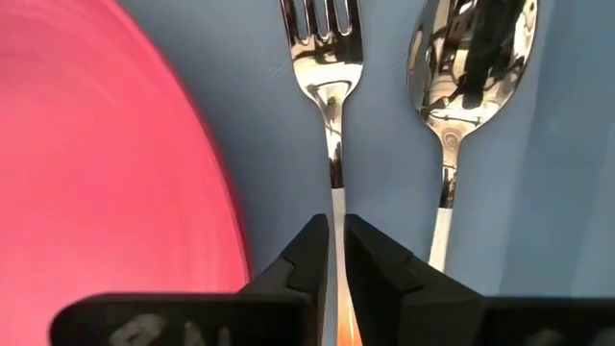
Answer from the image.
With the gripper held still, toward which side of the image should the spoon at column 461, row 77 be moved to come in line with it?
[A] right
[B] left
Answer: B
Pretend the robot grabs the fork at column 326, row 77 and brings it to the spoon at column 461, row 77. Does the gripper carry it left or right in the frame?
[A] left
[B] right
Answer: B
